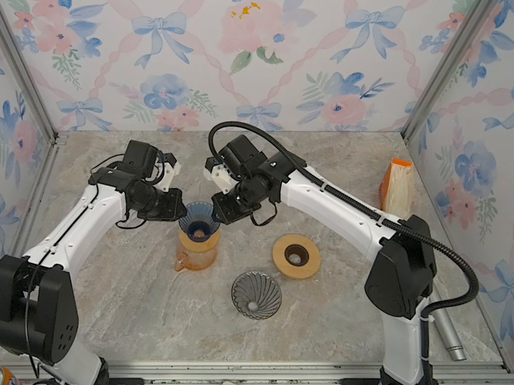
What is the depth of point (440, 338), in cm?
82.8
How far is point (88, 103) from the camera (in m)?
1.179
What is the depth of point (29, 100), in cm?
110.8
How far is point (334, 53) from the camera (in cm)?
104.7
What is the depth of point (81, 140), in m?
1.220
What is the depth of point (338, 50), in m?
1.037
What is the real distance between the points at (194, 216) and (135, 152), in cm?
24.9
